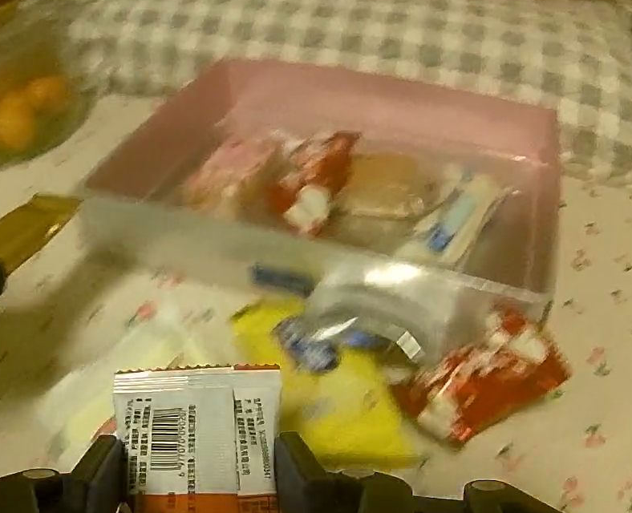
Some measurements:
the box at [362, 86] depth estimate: 420mm
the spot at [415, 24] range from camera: 433mm
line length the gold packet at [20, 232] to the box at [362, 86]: 267mm
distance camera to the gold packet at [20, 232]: 241mm
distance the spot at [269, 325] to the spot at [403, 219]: 129mm
